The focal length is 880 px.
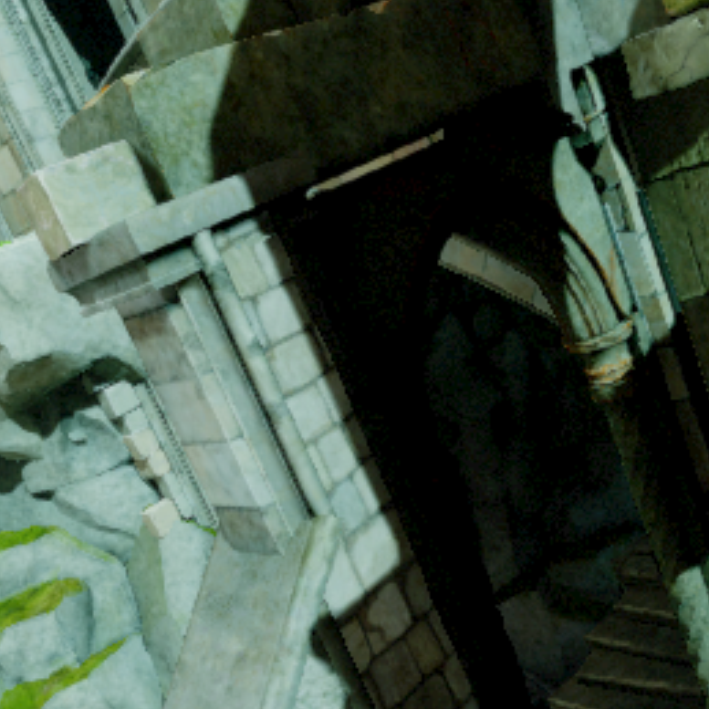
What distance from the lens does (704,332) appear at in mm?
6655

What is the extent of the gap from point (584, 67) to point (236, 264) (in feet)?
11.2

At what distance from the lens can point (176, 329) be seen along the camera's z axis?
4010mm

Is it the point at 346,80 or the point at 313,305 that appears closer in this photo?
the point at 313,305

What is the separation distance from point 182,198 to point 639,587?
29.9ft

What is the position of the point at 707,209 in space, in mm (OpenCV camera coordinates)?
(2432, -977, 6273)

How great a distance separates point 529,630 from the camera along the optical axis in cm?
1798

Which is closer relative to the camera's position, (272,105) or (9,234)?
(272,105)

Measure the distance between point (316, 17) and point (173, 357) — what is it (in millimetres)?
2037

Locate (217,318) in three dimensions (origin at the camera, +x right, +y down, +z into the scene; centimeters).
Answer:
(-63, -15, 401)

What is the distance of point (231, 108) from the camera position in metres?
4.35

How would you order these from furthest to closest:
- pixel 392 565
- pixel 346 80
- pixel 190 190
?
pixel 346 80, pixel 392 565, pixel 190 190

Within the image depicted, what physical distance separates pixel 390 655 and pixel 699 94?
4170mm

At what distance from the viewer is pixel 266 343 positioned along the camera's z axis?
13.6ft

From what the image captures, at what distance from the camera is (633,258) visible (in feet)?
21.6

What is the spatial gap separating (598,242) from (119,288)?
3.80 meters

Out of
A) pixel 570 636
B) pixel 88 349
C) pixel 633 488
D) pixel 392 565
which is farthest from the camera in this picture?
pixel 570 636

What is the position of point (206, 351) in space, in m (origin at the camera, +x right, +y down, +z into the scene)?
(-0.69, 0.00, 4.04)

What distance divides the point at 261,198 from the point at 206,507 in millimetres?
11214

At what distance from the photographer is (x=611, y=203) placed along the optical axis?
654cm

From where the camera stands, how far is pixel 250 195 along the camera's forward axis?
13.4 feet

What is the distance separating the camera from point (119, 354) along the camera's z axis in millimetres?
13549

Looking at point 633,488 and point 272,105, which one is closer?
point 272,105
